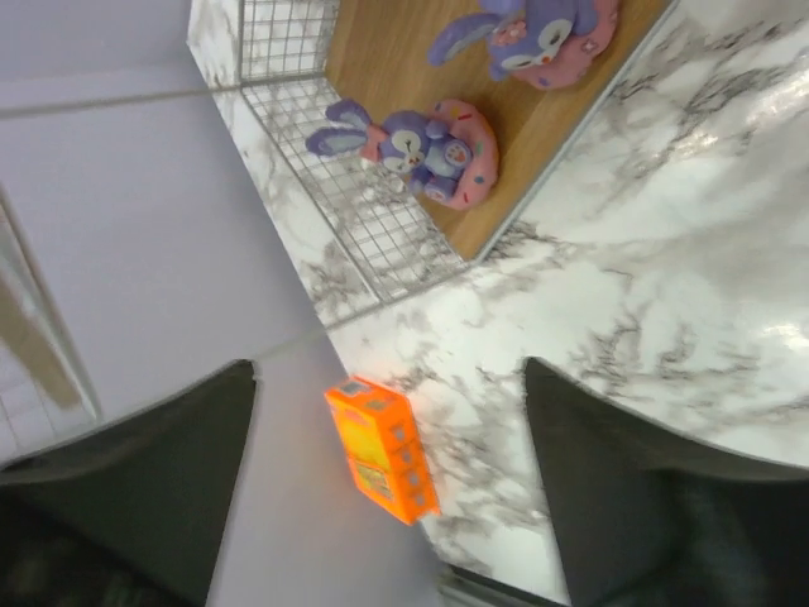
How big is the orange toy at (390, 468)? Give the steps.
Actual span ≈ 16.2 cm
Edges: (360, 378), (410, 524)
Span in the image = √((410 - 360)² + (524 - 378)²) = 154 px
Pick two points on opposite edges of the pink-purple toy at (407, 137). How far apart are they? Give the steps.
Actual span ≈ 9.4 cm
Edges: (326, 109), (495, 168)
Span in the image = √((495 - 326)² + (168 - 109)²) = 179 px
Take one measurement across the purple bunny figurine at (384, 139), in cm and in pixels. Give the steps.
Actual span ≈ 7.7 cm
Edges: (326, 116), (461, 170)
Span in the image = √((461 - 326)² + (170 - 116)²) = 145 px
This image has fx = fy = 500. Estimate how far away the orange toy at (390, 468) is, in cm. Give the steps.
Distance = focal length · actual span / span in the image = 500 · 16.2 / 154 = 52.6 cm
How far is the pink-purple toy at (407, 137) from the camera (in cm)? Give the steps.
Distance = focal length · actual span / span in the image = 500 · 9.4 / 179 = 26.3 cm
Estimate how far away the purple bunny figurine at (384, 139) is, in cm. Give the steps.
Distance = focal length · actual span / span in the image = 500 · 7.7 / 145 = 26.6 cm
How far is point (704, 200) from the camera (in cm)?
21.6
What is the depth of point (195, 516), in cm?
10.7
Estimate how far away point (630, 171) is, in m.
0.237
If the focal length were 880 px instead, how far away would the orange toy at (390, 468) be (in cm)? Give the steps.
Distance = focal length · actual span / span in the image = 880 · 16.2 / 154 = 92.6 cm
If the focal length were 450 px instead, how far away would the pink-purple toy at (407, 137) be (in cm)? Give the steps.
Distance = focal length · actual span / span in the image = 450 · 9.4 / 179 = 23.6 cm
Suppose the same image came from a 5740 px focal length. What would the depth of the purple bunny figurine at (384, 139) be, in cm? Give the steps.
Distance = focal length · actual span / span in the image = 5740 · 7.7 / 145 = 304.8 cm
